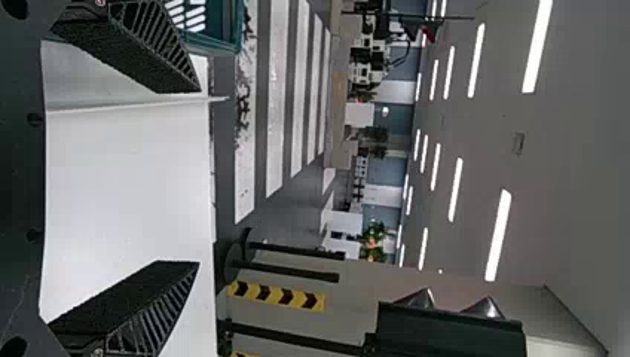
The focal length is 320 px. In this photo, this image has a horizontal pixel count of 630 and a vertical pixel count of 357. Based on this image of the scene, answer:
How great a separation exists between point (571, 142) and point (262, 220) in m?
2.89

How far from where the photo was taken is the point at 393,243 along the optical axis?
13725 millimetres

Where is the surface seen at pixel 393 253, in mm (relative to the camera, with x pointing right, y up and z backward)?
(3301, -3254, -13666)

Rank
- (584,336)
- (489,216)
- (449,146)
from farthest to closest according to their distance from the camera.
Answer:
(449,146), (489,216), (584,336)

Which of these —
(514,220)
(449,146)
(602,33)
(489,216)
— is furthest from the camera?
(449,146)

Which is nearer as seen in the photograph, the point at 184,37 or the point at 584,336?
the point at 184,37

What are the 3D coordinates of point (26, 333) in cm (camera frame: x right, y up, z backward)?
(-11.9, -6.4, -13.1)

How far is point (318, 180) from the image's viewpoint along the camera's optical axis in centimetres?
643.5

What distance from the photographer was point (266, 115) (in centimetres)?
311.3

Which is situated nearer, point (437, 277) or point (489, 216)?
point (437, 277)

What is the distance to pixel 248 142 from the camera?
9.026 feet

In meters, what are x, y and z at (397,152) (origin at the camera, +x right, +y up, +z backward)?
(3.435, 1.024, -13.468)

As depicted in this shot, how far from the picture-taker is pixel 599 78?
2.47 m

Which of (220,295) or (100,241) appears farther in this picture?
(220,295)

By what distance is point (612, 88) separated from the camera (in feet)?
7.61

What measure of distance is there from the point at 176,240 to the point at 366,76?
8.89 metres

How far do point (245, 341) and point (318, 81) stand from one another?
4.08m

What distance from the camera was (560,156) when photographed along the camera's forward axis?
285.0 centimetres

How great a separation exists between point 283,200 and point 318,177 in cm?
247.0

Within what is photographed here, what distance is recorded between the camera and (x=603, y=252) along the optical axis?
222.8 centimetres

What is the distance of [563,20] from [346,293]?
328.4cm

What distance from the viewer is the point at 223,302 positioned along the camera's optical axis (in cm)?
255.2

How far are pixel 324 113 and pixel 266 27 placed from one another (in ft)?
11.23
